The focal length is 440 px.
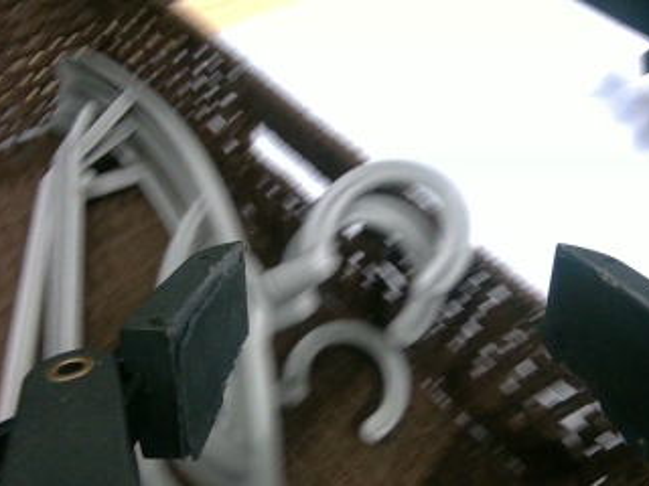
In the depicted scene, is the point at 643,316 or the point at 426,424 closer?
the point at 643,316

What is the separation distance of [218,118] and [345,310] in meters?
0.133

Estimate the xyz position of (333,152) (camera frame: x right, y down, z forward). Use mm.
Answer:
(4, -40, 196)

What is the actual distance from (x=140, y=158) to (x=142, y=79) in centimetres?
5.2

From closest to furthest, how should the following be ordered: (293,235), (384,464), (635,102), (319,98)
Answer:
(384,464)
(293,235)
(319,98)
(635,102)

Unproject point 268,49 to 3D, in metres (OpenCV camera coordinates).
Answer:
(-0.053, -0.186, 0.428)

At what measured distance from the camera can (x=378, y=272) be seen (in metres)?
0.221

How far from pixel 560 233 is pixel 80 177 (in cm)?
34.8

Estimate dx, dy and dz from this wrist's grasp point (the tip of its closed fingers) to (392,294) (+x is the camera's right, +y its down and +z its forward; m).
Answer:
(0.016, 0.019, 0.111)

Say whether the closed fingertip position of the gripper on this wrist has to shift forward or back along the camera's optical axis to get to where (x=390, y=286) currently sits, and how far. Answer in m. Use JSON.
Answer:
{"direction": "forward", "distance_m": 0.108}

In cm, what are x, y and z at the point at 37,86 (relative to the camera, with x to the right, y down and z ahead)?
(-17.6, -9.7, 28.5)

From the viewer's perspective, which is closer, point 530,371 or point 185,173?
point 530,371

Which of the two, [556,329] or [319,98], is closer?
[556,329]

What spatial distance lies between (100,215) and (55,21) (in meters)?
0.117

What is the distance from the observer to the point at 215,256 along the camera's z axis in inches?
3.70

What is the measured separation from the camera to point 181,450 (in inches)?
2.82

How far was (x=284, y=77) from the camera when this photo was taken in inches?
15.96

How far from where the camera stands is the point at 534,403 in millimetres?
187

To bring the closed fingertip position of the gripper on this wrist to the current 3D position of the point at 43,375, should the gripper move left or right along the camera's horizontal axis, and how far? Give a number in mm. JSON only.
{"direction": "left", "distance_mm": 58}

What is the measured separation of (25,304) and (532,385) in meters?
0.251

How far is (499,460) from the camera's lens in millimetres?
227

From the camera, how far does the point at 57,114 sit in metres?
0.303

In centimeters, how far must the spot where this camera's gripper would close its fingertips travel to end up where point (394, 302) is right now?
11.7

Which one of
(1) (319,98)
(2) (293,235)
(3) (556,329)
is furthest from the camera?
(1) (319,98)

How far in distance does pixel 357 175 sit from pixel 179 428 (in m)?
0.129

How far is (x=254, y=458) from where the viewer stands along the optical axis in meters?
0.207

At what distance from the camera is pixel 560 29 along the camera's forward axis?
1.759 ft
